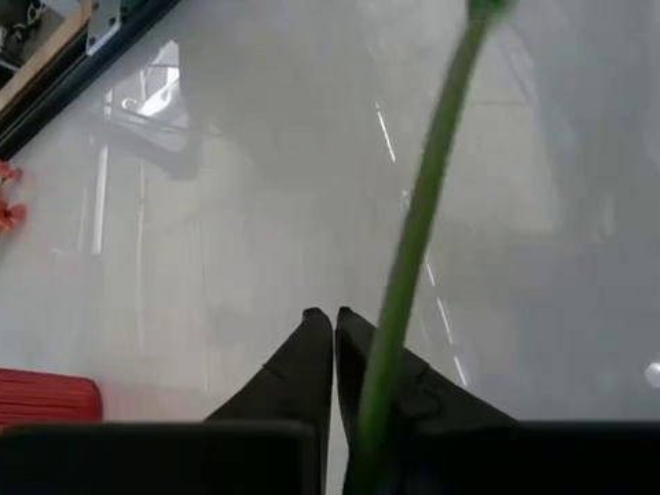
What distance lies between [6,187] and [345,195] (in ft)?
1.40

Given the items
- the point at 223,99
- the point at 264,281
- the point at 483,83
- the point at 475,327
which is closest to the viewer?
the point at 475,327

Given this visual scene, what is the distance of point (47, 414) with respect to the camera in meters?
0.23

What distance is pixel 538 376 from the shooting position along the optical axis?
14.8cm

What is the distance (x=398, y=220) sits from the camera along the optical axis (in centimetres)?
19.4

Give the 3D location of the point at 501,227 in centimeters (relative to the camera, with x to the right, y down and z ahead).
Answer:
(6.3, -0.7, 17.0)

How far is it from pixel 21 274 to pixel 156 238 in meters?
0.18

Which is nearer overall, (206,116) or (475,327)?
(475,327)

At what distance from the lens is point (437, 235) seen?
0.18 m

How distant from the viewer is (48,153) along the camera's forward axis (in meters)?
0.42

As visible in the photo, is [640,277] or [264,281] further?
[264,281]

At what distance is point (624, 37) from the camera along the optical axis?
0.17 m

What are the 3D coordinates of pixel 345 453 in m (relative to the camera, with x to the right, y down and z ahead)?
(0.006, 0.079, 0.171)

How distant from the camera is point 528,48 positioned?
0.618 feet

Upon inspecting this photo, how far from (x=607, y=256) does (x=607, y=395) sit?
4.3 centimetres

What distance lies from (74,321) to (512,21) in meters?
0.32

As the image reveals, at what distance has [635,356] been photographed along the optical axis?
137 millimetres
